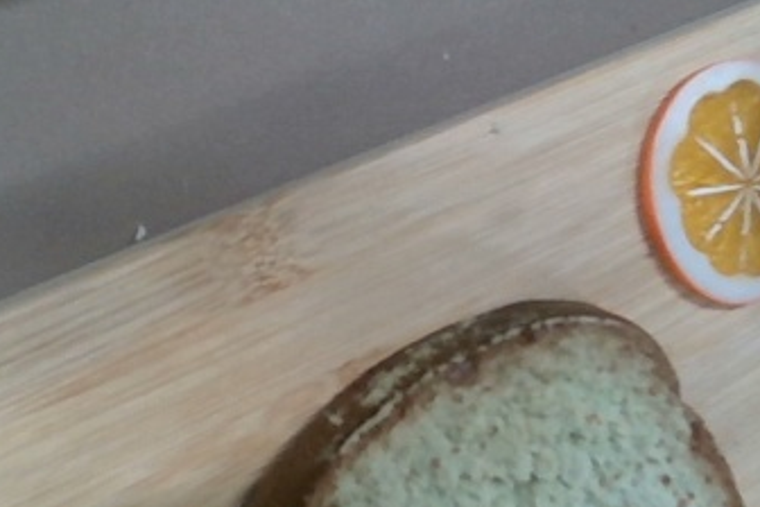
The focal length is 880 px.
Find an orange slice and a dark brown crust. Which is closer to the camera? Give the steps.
Orange slice: pixel (736, 166), depth ≈ 20.8 cm
Dark brown crust: pixel (292, 478), depth ≈ 16.2 cm
Depths: 16.2 < 20.8
Closer: dark brown crust
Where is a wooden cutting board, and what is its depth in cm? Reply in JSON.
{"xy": [3, 476], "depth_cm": 15.2}
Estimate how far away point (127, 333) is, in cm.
16.0
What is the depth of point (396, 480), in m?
0.162
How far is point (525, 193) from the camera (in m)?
0.191
